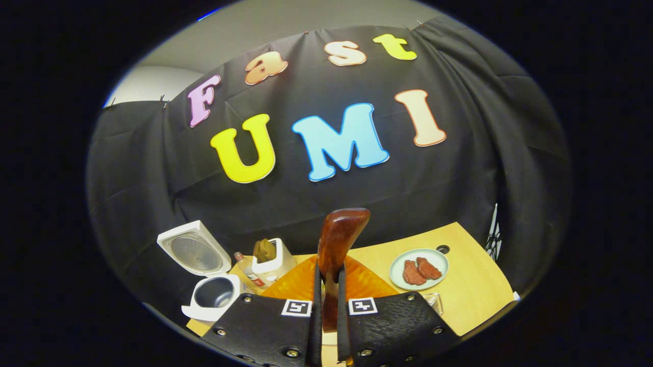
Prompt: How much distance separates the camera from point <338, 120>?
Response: It's roughly 0.58 m from the lens.

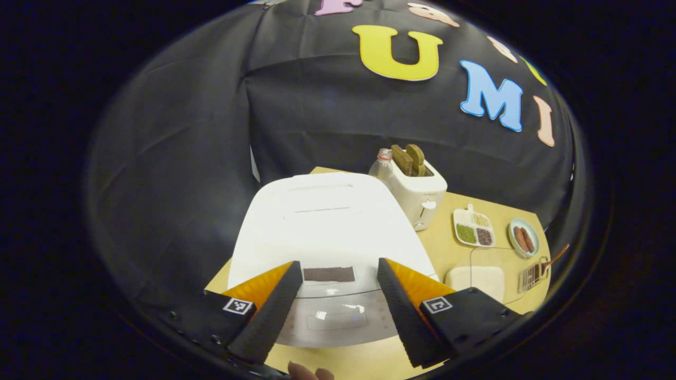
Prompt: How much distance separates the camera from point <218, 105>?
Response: It's roughly 0.45 m from the lens.

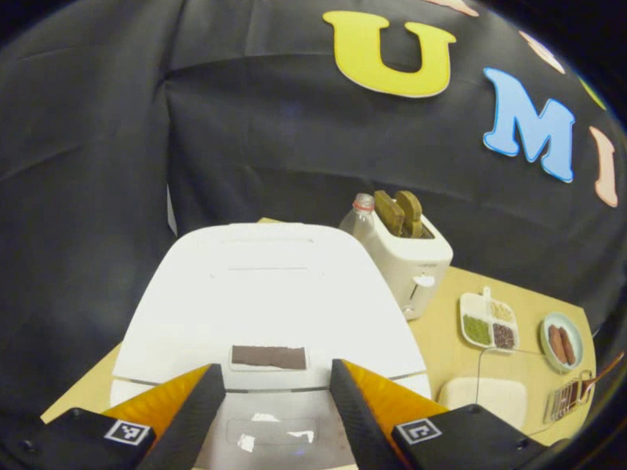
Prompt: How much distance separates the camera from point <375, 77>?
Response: It's roughly 0.48 m from the lens.

